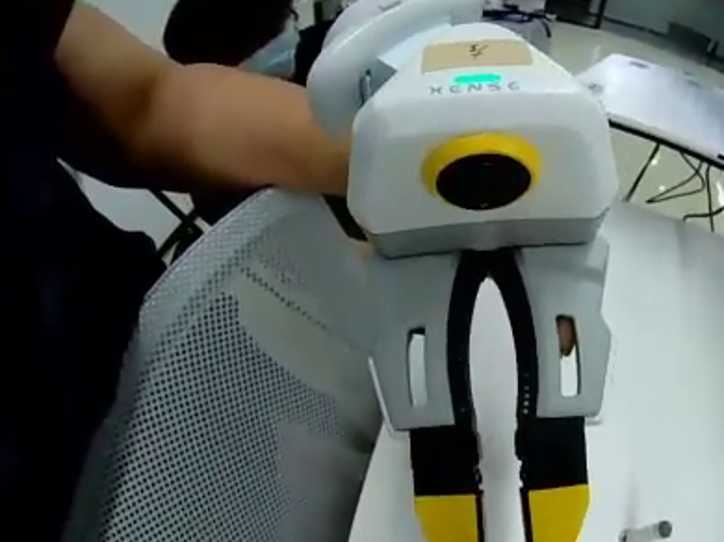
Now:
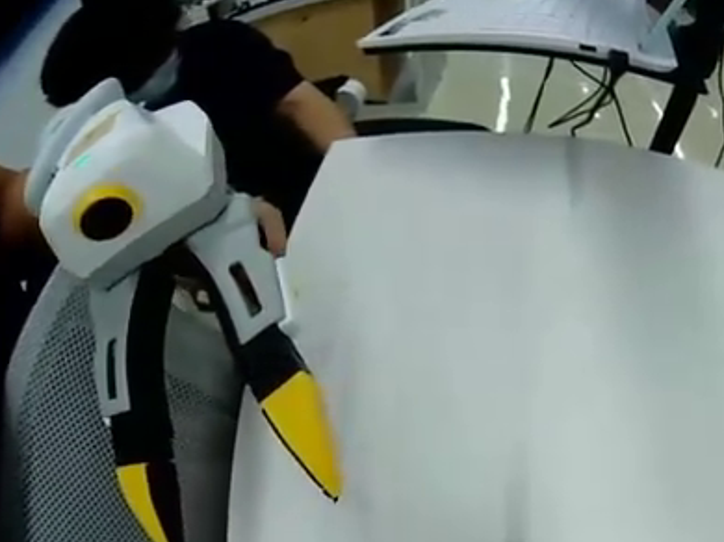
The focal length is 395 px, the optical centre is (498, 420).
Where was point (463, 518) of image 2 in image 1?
[592, 502]
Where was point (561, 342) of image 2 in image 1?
[672, 384]
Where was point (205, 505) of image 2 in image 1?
[341, 455]
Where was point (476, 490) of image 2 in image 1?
[605, 482]
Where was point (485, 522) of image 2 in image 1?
[609, 507]
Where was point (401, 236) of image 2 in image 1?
hidden
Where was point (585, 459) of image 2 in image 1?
[684, 473]
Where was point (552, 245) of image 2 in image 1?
[668, 310]
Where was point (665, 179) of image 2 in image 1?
out of view
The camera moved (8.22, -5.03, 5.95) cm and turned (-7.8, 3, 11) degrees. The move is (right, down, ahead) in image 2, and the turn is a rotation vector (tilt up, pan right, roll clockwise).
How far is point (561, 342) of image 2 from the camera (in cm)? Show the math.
Same point in image 1: (672, 384)
Lens distortion: too large to triangulate
Estimated depth ≈ 26.9 cm
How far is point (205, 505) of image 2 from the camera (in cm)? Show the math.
Same point in image 1: (341, 455)
Lens distortion: too large to triangulate
Estimated depth ≈ 22.7 cm
